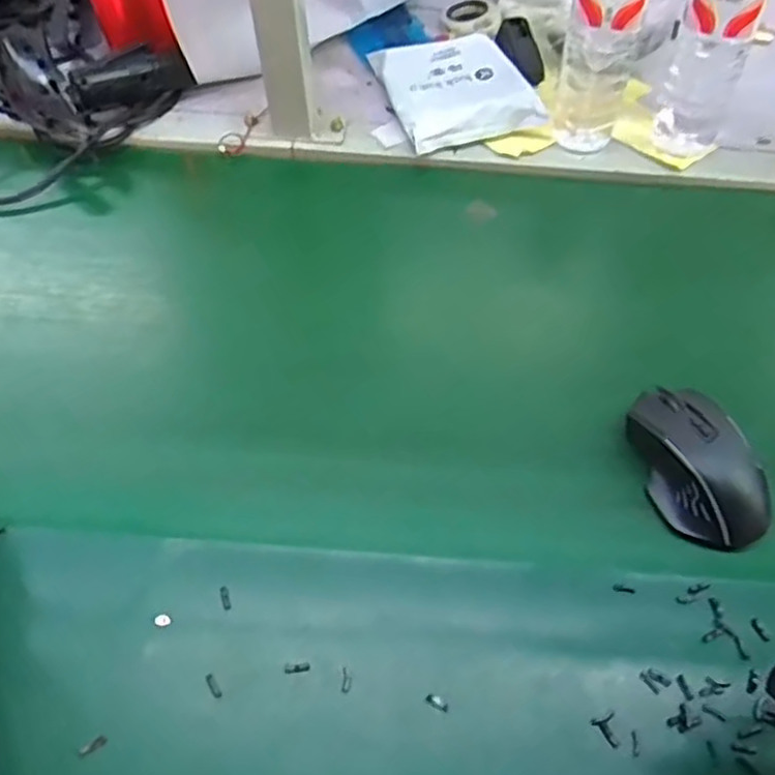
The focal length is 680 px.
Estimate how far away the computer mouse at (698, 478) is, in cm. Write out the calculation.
Edges: (654, 387), (743, 550)
Actual size ≈ 12.3 cm
Size in pixels = sqrt((743 - 654)^2 + (550 - 387)^2) = 186 px
Depth = focal length * actual size / size in pixels = 680 * 12.3 / 186 = 45.0 cm
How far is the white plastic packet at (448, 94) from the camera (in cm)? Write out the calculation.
Edges: (398, 122), (535, 88)
Actual size ≈ 14.1 cm
Size in pixels = sqrt((535 - 398)^2 + (122 - 88)^2) = 141 px
Depth = focal length * actual size / size in pixels = 680 * 14.1 / 141 = 68.0 cm
